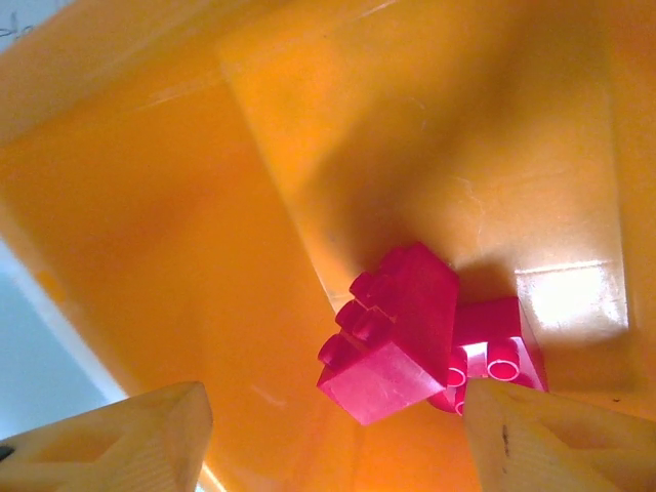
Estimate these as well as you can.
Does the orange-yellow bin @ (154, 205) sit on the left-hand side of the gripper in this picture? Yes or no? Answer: Yes.
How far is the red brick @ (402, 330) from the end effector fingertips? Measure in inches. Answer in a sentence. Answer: The straight-line distance between the gripper tips and the red brick @ (402, 330) is 1.0 inches.
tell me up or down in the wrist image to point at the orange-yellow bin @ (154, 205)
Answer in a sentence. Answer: Aiming the end effector at the orange-yellow bin @ (154, 205) requires, in the camera image, a move up.
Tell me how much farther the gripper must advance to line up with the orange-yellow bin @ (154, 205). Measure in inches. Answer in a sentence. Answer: Moving straight along its axis, the tool tip reaches the level of the orange-yellow bin @ (154, 205) after 1.0 inches.
